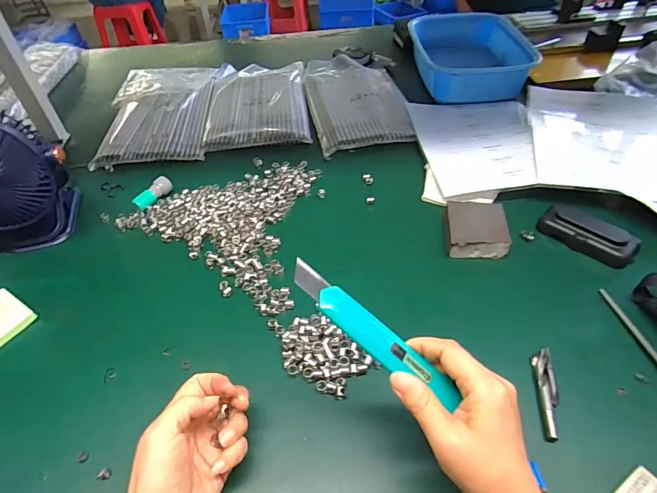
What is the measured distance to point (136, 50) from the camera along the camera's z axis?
3.528 feet

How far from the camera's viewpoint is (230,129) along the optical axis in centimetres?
72.5

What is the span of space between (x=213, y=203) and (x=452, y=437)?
454 millimetres

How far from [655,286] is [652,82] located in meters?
0.58

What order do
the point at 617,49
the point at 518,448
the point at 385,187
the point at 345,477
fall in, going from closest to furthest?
the point at 518,448
the point at 345,477
the point at 385,187
the point at 617,49

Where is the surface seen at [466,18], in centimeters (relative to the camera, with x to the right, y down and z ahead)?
(31.4, -51.9, 92.7)

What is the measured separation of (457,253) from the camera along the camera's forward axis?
1.610 feet

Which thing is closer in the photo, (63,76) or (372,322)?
(372,322)

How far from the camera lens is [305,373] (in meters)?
0.39

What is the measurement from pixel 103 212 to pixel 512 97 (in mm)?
757

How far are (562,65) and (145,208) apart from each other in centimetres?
94.2

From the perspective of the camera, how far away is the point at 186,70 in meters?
0.88

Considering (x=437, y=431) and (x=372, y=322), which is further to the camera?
(x=372, y=322)

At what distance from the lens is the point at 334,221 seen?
563 millimetres

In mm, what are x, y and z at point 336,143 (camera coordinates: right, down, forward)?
(13, -173, 681)

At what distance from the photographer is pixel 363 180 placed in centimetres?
62.0

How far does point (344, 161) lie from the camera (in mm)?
664

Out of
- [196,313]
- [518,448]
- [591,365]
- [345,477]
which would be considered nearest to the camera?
[518,448]

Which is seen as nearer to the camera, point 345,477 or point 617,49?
point 345,477

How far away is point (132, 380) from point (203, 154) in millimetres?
407

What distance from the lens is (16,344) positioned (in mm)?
442

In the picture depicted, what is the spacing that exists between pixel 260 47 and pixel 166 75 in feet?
0.99

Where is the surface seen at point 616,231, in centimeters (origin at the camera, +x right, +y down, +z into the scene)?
(33.8, -1.8, 47.7)
